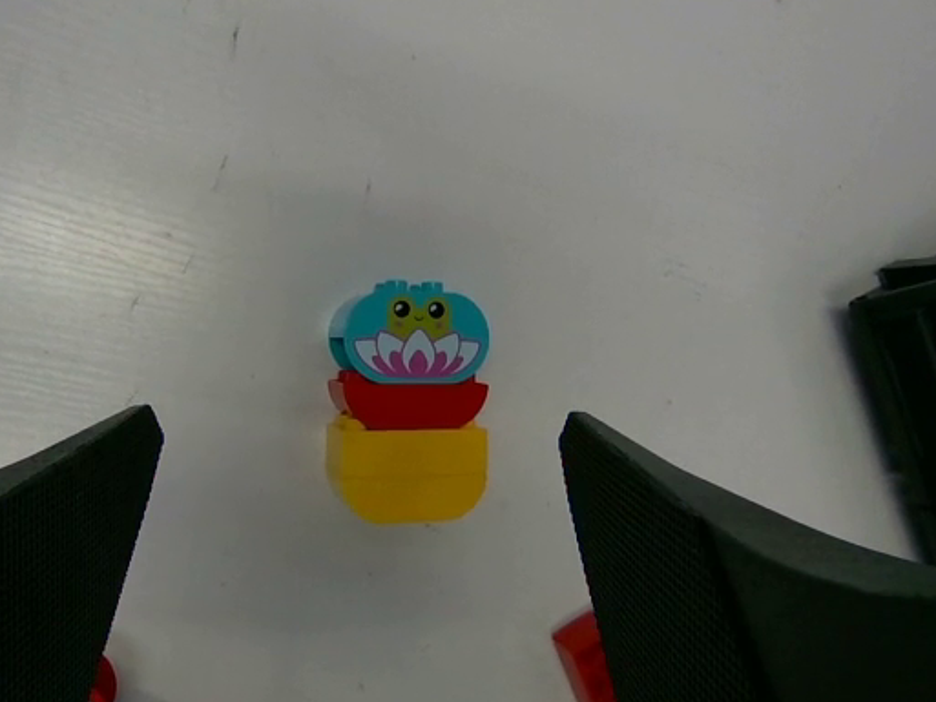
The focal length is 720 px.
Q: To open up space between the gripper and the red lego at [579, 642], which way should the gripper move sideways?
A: left
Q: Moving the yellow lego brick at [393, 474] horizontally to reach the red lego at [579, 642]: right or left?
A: right
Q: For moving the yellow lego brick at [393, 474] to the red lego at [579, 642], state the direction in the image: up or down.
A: down
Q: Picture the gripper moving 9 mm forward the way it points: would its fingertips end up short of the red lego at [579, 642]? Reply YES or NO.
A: YES
